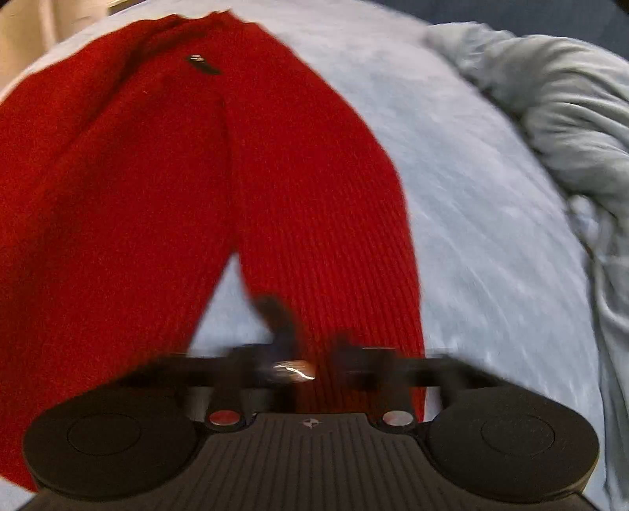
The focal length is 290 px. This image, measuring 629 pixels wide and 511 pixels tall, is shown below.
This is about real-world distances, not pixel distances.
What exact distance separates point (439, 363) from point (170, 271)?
0.14 metres

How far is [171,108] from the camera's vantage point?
209 millimetres

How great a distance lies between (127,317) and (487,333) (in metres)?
0.24

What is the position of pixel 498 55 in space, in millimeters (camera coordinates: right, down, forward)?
(382, -431, 402)

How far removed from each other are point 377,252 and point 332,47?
1.316 feet

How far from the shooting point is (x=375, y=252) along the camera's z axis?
183mm

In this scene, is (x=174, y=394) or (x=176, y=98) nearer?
(x=174, y=394)

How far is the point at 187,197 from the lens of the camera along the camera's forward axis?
0.18 meters

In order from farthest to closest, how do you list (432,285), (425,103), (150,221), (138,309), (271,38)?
(425,103), (271,38), (432,285), (150,221), (138,309)

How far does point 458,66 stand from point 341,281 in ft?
2.25

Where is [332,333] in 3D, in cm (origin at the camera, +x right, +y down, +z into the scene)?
(0.9, 3.4, 14.3)

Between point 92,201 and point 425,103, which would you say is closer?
point 92,201

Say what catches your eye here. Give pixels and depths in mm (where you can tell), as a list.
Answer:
- cardigan (117, 177): 168 mm
- crumpled grey-blue cloth (558, 114)

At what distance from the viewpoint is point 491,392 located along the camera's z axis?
0.06m

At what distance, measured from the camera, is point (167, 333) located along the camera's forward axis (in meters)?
0.14

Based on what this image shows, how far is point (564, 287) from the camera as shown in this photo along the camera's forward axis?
0.24 meters

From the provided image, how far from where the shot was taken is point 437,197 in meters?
0.25

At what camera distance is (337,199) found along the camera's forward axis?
198 mm
